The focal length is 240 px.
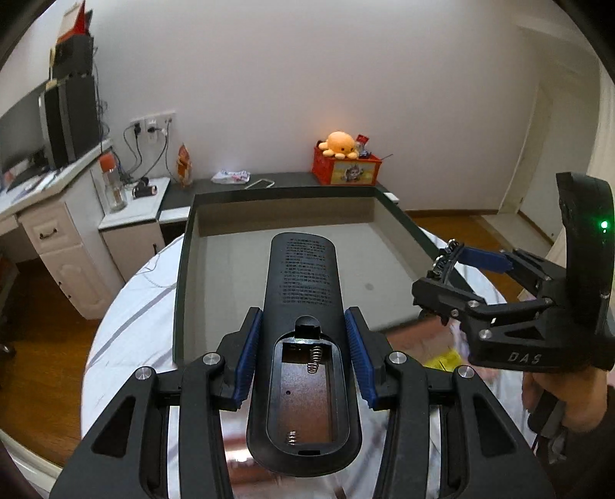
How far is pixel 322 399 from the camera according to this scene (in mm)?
77

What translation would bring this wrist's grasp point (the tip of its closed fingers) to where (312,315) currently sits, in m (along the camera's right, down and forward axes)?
(0.005, -0.005, -0.023)

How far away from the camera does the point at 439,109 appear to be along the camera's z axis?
1.254m

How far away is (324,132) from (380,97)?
0.422 m

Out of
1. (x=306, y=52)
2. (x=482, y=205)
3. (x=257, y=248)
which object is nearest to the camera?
(x=257, y=248)

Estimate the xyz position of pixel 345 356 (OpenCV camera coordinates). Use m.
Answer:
(0.020, 0.048, 0.100)

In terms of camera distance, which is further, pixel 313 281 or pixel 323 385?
pixel 313 281

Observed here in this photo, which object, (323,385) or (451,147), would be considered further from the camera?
(451,147)

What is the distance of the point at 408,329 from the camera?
0.589 ft

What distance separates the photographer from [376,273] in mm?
292

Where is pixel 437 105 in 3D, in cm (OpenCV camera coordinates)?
(96.3, -104.1, 122.7)

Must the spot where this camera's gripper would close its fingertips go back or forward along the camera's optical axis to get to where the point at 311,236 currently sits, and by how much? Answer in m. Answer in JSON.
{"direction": "forward", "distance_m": 0.026}

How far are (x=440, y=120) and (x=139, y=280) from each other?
1910 mm

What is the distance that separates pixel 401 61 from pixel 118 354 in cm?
168.1

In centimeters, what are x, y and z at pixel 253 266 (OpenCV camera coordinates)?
(-5.7, 1.7, 27.9)

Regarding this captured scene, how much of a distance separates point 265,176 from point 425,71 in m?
1.274

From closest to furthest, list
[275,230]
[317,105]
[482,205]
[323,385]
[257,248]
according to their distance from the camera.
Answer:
[323,385], [257,248], [275,230], [317,105], [482,205]

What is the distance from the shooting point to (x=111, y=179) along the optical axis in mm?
722

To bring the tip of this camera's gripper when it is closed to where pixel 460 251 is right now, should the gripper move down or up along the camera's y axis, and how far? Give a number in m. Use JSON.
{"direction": "up", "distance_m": 0.035}

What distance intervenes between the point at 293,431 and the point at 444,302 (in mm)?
114

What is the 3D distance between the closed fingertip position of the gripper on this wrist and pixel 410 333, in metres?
0.123

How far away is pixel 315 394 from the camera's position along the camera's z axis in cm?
7.9

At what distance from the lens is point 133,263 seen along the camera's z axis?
0.914 m

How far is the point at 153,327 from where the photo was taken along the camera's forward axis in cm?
20.0

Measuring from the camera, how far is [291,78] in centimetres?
94.9

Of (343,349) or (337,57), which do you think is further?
(337,57)

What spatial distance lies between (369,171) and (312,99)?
497mm
